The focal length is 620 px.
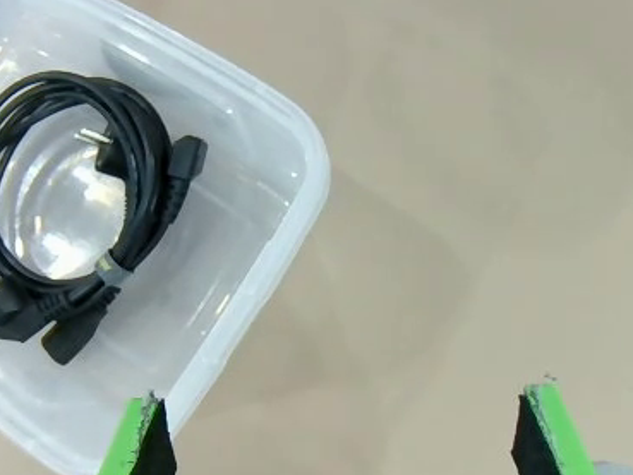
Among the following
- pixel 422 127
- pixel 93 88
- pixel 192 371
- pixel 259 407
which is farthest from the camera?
pixel 422 127

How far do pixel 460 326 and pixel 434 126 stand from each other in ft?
0.437

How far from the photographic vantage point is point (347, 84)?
1.365ft

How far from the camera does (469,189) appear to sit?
0.393m

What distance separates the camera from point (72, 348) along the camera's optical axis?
35.9cm

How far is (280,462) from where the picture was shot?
36.5cm

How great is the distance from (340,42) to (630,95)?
0.695ft

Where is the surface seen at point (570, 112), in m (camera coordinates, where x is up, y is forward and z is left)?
(0.087, 0.399, -0.174)

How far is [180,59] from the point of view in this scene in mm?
308

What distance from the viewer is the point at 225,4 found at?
1.441 ft

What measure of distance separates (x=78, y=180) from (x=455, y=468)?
1.029 ft

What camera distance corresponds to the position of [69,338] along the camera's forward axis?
1.163 feet

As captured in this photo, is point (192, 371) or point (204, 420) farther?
point (204, 420)

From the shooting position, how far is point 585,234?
38.0 centimetres

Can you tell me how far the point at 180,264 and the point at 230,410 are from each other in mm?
98

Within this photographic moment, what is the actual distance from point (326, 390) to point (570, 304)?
163 mm

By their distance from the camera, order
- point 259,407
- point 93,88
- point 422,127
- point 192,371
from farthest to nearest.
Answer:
point 422,127 → point 259,407 → point 93,88 → point 192,371

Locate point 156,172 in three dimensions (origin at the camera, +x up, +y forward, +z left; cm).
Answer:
(3.7, 34.8, 9.2)

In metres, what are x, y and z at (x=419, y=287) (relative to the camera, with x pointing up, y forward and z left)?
(-0.031, 0.382, -0.064)

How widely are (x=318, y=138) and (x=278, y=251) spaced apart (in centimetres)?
5.6

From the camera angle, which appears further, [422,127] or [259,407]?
[422,127]

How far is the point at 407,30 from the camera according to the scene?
422 mm
